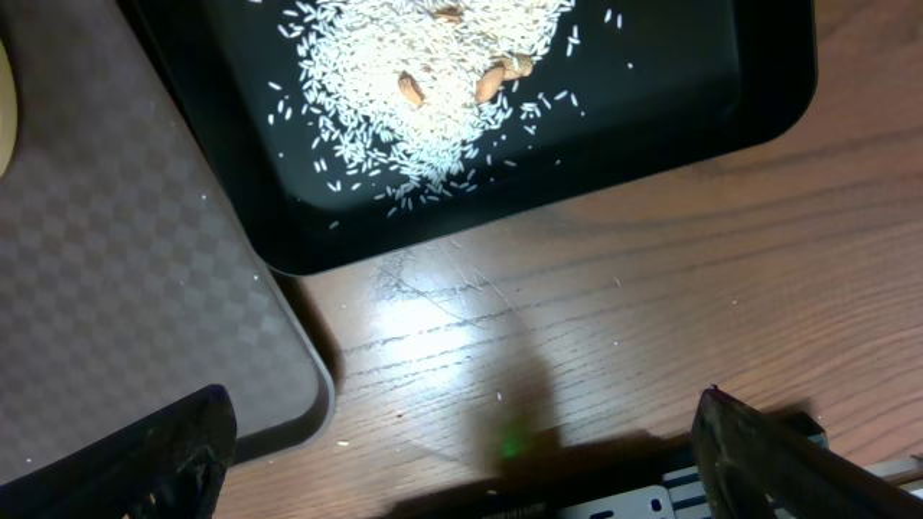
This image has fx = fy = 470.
Please say distance from gripper finger tip until the black tray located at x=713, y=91. In cm, please. Digits only. 23.3
